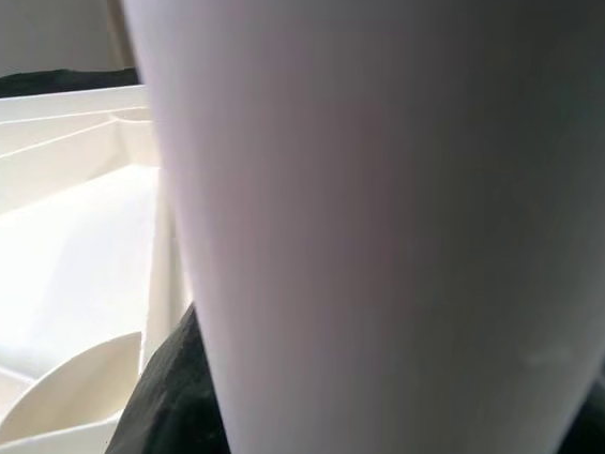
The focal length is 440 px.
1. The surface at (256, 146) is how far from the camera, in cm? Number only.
5
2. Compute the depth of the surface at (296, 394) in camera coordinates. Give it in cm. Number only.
6
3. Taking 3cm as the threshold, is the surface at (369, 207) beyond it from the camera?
yes
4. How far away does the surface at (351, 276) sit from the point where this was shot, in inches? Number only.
2
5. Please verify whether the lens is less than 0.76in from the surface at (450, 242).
no
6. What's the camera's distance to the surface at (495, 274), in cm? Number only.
5
